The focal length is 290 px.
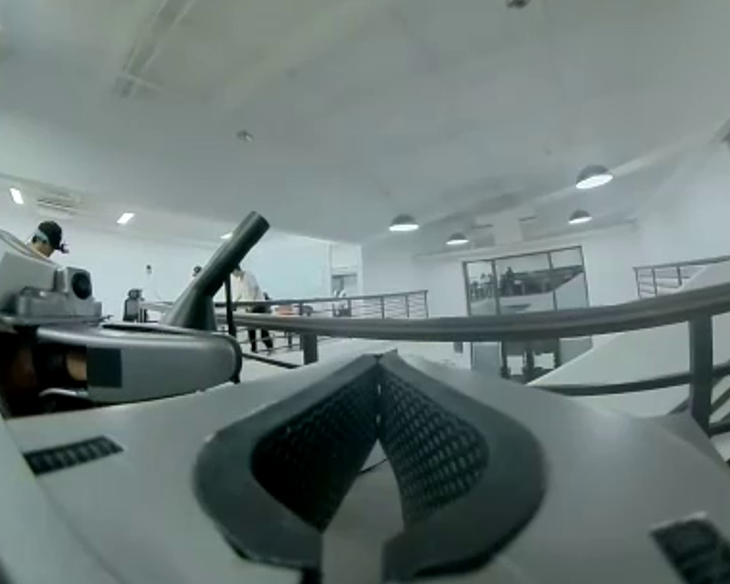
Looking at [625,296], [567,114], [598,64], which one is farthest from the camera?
[625,296]

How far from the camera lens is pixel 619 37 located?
5.829 feet

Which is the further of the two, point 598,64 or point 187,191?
point 187,191

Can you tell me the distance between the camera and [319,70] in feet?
8.936

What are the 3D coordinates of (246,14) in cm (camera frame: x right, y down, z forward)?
(-118.8, -253.9, 185.1)

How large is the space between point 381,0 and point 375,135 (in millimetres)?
2277

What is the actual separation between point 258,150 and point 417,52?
2953 millimetres

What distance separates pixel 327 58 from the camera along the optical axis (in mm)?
2552

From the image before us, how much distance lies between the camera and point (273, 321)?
1.566 metres

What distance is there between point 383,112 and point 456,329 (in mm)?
3696

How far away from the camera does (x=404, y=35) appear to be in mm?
2232

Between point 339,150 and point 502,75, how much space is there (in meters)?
2.806

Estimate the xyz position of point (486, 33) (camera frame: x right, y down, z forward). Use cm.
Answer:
(129.9, -264.3, 212.0)

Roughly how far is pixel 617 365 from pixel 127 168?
6668 mm

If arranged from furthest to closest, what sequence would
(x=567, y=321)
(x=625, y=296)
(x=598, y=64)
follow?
1. (x=625, y=296)
2. (x=598, y=64)
3. (x=567, y=321)

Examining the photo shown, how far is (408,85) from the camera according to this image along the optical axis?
9.934 ft

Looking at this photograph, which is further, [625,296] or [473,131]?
[625,296]

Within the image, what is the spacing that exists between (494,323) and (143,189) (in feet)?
19.042

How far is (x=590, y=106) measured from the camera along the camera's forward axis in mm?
3035

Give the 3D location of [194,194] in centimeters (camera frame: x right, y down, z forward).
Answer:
(-312.0, -162.9, 466.3)

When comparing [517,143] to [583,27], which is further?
[517,143]

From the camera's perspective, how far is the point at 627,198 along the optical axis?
4.623 meters

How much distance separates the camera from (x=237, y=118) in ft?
11.315
